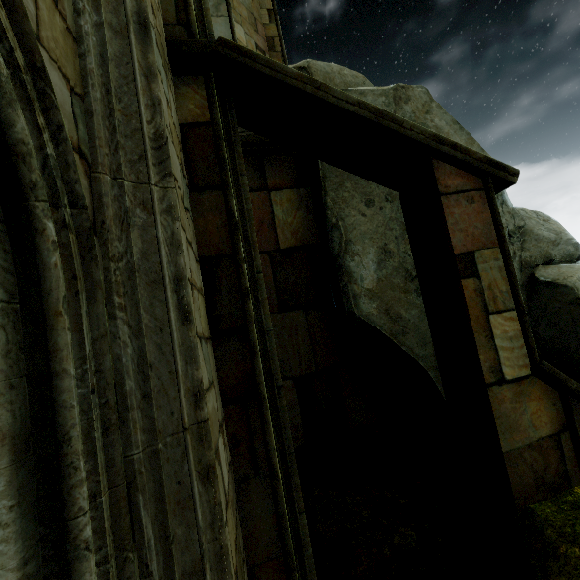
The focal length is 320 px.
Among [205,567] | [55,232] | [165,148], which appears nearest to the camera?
[55,232]

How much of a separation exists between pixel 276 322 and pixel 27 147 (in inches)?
188

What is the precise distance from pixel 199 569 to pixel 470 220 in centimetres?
368

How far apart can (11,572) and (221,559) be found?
978mm

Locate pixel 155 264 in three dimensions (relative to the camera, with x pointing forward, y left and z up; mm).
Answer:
(1703, 712, 134)

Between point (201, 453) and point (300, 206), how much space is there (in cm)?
510

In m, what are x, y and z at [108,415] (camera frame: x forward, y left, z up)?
(1.24, 0.69, -0.48)

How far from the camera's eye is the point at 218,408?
2.53 meters

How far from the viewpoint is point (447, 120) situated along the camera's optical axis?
19.6 feet

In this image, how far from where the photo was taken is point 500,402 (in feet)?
10.2

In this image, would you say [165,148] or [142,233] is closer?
[142,233]

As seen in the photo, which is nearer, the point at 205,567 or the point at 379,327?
the point at 205,567

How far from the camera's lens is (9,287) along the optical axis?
108 centimetres

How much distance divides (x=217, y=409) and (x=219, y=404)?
137 mm

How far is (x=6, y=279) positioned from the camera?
1.07 meters

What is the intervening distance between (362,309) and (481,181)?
2.60 m

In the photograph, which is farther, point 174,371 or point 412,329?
point 412,329

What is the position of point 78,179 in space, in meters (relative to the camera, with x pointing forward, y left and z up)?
(1.28, 0.83, 0.44)

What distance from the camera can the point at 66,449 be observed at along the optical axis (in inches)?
41.5

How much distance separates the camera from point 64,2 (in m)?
1.57

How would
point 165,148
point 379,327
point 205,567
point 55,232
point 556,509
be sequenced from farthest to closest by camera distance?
point 379,327 > point 556,509 > point 165,148 > point 205,567 > point 55,232

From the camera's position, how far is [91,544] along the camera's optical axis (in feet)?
3.46

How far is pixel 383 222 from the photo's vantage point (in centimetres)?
546
